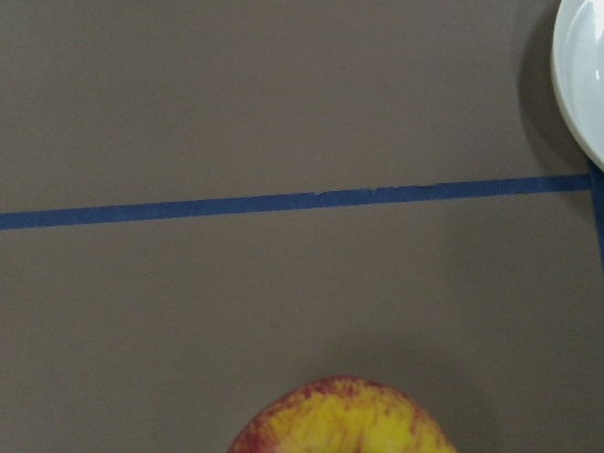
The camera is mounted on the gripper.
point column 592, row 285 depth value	12.1 in
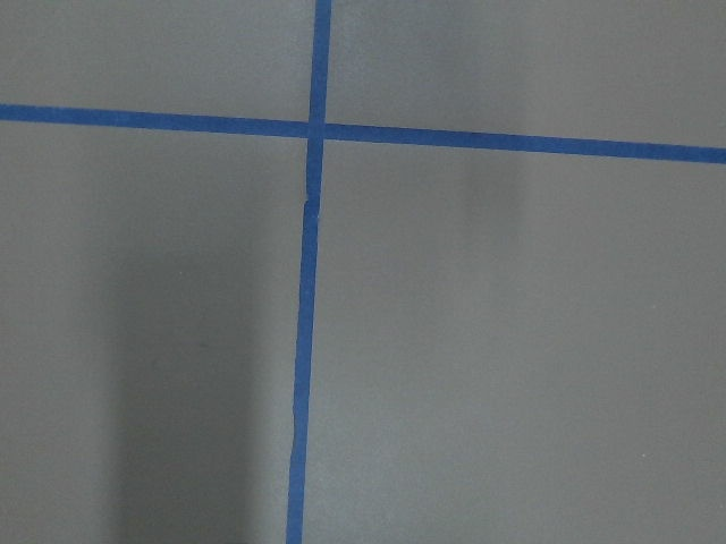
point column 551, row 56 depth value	13.1 in
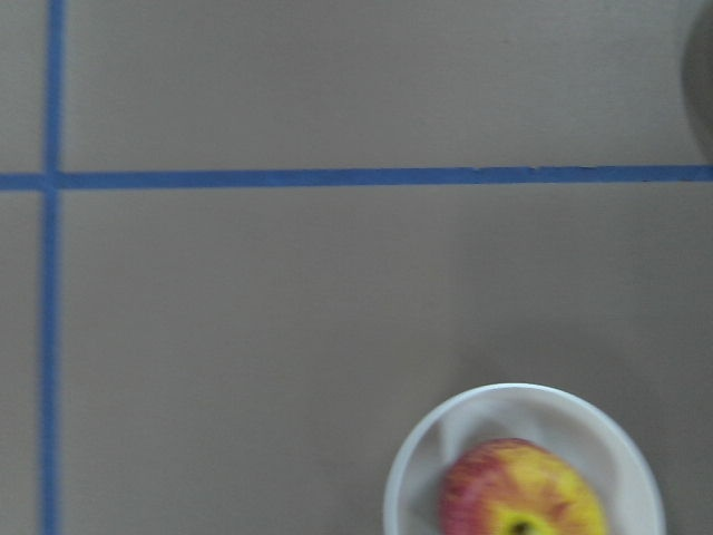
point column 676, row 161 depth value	11.5 in
